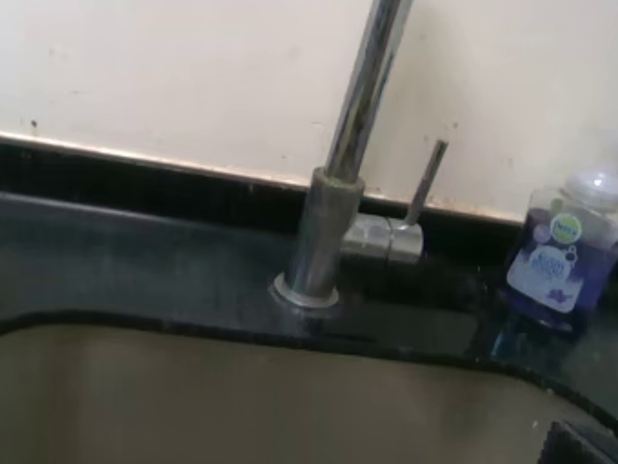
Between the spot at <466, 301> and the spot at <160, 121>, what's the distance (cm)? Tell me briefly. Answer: Measured point to point, the spot at <466, 301> and the spot at <160, 121> are 27.7 centimetres apart.
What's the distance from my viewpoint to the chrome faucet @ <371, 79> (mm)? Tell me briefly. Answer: The z-distance from the camera to the chrome faucet @ <371, 79> is 365 millimetres.
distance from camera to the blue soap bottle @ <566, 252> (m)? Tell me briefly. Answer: From the lens, the blue soap bottle @ <566, 252> is about 0.455 metres away.
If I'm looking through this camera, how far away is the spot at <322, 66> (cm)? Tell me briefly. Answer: The spot at <322, 66> is at a depth of 45.9 centimetres.
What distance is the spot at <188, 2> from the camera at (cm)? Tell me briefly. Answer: The camera sees the spot at <188, 2> at a depth of 42.2 centimetres.
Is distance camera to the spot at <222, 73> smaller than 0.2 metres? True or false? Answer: false
